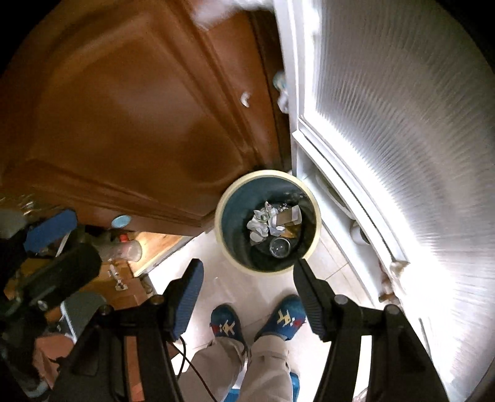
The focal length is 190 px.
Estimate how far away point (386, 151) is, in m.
0.13
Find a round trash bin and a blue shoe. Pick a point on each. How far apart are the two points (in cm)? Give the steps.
Round trash bin: at (248, 193), depth: about 49.5 cm
Blue shoe: at (286, 320), depth: about 51.9 cm
Offset across the image: about 40.7 cm
Depth offset = 51.9 - 49.5 = 2.4 cm
Distance = sqrt(offset across the image^2 + depth offset^2) = sqrt(40.7^2 + 2.4^2) = 40.8 cm
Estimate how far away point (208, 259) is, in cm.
66.1
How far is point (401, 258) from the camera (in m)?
0.17
